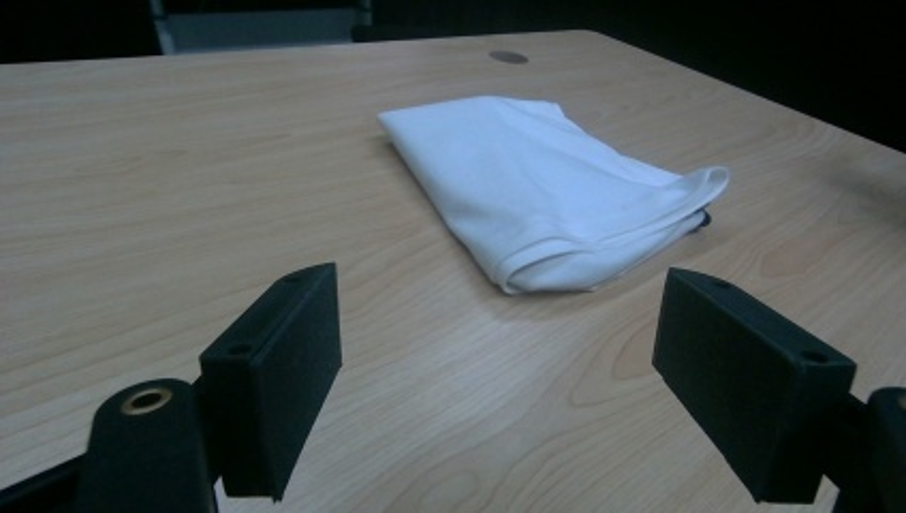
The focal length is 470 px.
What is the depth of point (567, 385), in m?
0.203
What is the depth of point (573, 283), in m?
0.238
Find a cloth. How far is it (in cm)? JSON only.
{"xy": [545, 187], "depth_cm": 28.5}
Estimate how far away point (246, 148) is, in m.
0.325
